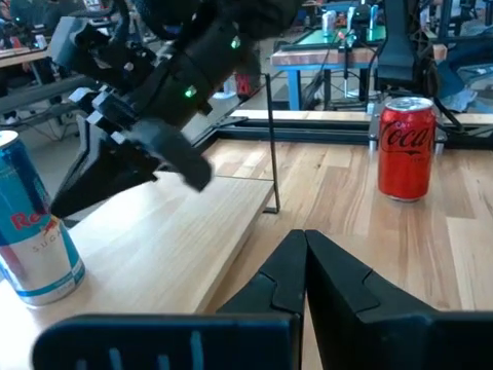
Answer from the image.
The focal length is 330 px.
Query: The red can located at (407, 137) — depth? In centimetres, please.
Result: 38.7
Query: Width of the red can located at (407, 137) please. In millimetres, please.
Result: 62
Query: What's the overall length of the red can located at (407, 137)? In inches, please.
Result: 5.0
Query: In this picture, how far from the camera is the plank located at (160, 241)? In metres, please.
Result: 0.337
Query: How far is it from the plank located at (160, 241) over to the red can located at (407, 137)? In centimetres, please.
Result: 29.7
